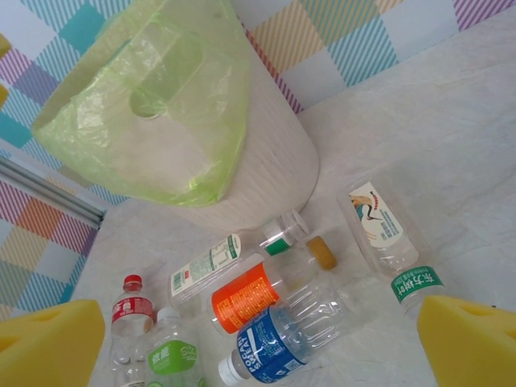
To get the thin crinkly yellow-green bag seen at 146,118 out of the picture by the shortest sideways route, do I slide it right or left?

left

Would swinging the camera left bring the thin crinkly yellow-green bag seen at 146,118 closer to the middle of the image?

yes

